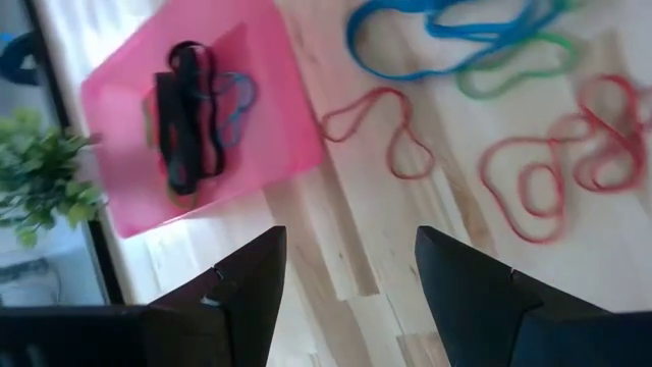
Where should a text box go to avoid covering the green potted plant, left or right?
Right.
Taking the green potted plant as zero, is the gripper's sideways error toward the camera's left or right?
Right.
